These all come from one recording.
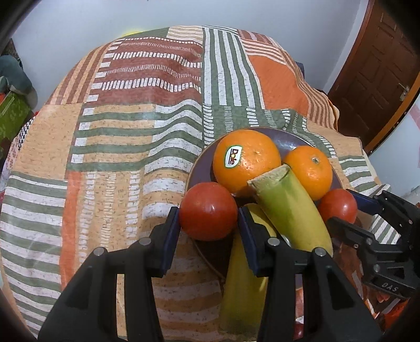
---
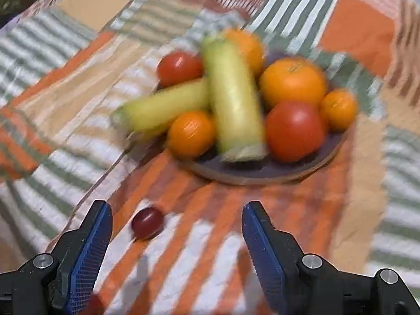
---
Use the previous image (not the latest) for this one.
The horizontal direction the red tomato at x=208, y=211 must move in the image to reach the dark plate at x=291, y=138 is right.
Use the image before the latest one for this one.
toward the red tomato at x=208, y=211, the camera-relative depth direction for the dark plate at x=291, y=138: closer
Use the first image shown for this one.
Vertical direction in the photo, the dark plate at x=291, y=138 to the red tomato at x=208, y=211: down.
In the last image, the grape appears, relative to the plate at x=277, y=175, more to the left.
